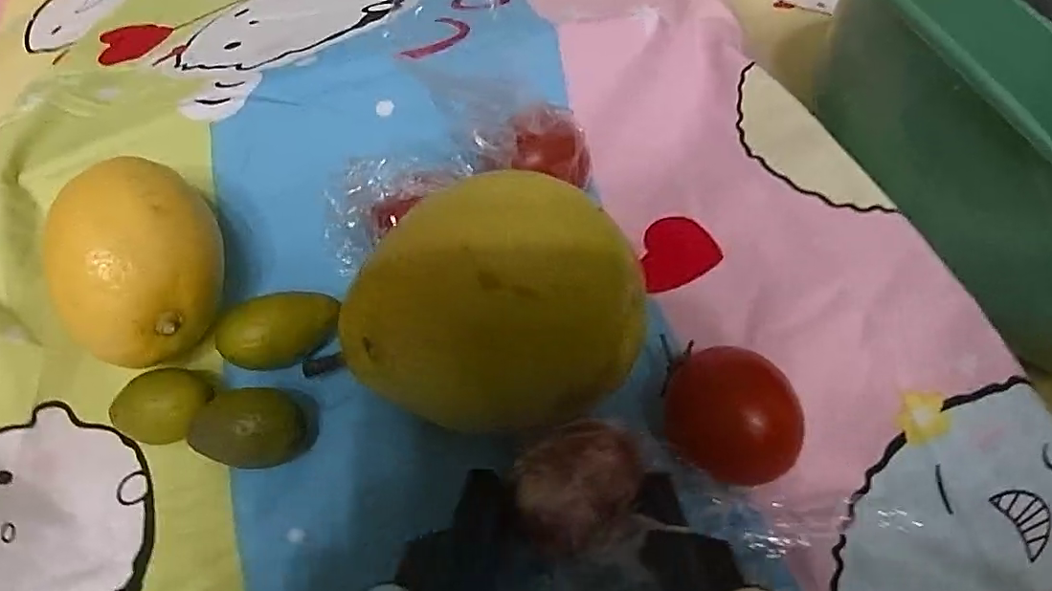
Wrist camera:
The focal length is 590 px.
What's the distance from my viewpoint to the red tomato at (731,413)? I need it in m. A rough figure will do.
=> Roughly 0.12 meters
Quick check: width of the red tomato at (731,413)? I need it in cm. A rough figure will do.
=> Roughly 3 centimeters
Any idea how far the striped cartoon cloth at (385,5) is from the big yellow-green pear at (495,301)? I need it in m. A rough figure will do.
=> Roughly 0.18 meters
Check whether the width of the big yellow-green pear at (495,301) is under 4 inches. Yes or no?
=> Yes
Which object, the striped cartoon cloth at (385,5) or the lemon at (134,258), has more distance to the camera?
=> The striped cartoon cloth
